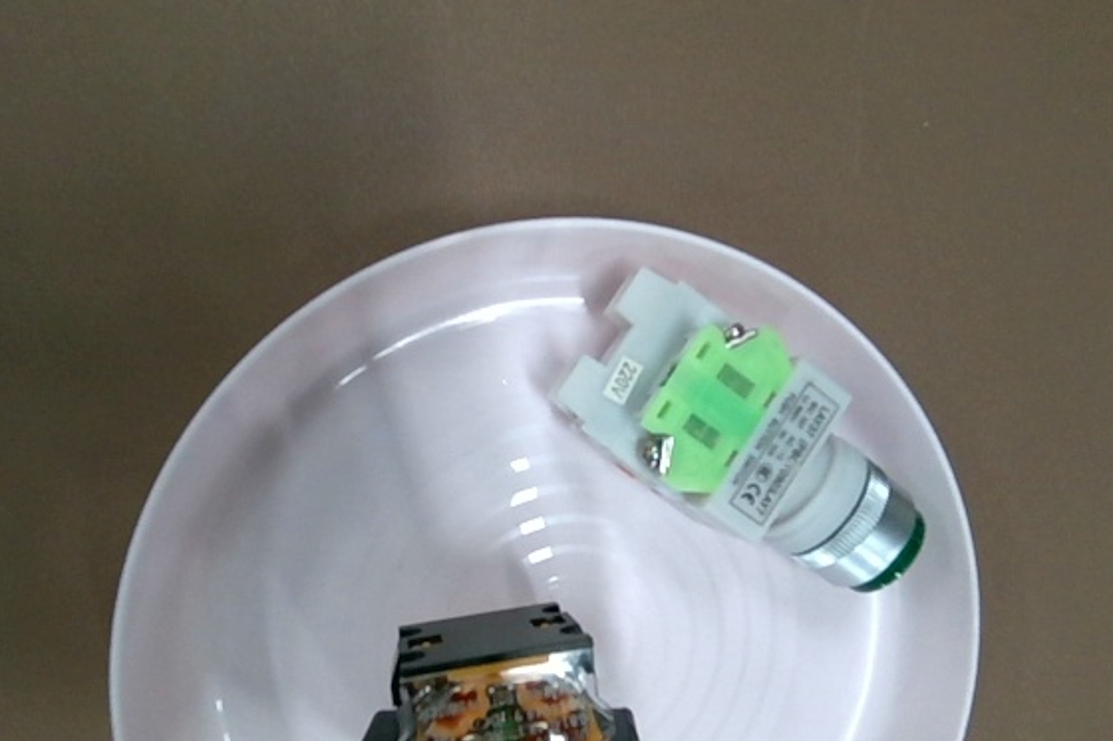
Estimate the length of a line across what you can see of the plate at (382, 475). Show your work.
True size ≈ 17.5 cm
Edge pixels: (139, 524), (971, 546)
Size in pixels = √((971 − 139)² + (546 − 524)²) = 832 px
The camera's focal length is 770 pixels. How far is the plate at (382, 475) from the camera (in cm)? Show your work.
Depth = focal length × true size / size in pixels = 770 × 17.5 / 832 = 16.2 cm
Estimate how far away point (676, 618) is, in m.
0.180
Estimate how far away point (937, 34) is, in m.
0.182
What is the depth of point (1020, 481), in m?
0.198
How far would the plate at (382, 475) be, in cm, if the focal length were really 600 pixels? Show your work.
Depth = focal length × true size / size in pixels = 600 × 17.5 / 832 = 12.6 cm
